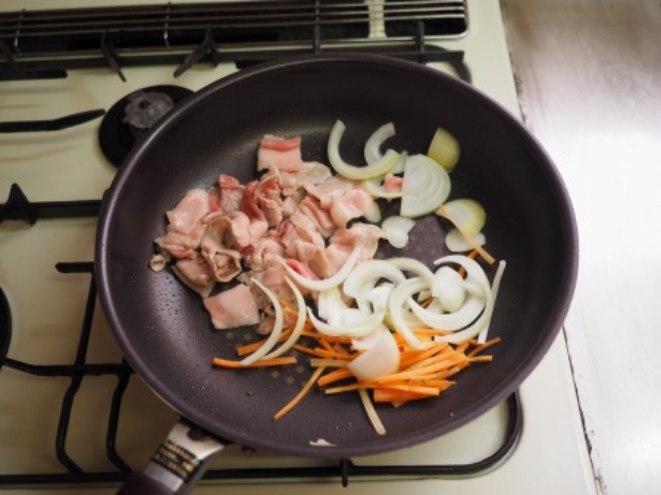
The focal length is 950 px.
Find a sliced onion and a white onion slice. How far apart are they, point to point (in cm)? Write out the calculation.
Sliced onion: pixel (488, 300), depth ≈ 53.0 cm
White onion slice: pixel (272, 332), depth ≈ 52.7 cm
Offset across the image ≈ 12.1 cm
Depth offset = 53.0 - 52.7 = 0.3 cm
Straight-line distance = √(offset across the image² + depth offset²) = √(12.1² + 0.3²) = 12.1 cm
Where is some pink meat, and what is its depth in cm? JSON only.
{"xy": [353, 241], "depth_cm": 55.0}
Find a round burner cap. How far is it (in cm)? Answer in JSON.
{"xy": [121, 124], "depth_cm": 60.2}
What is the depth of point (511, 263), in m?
0.546
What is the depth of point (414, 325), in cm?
52.8
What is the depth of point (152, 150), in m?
0.545
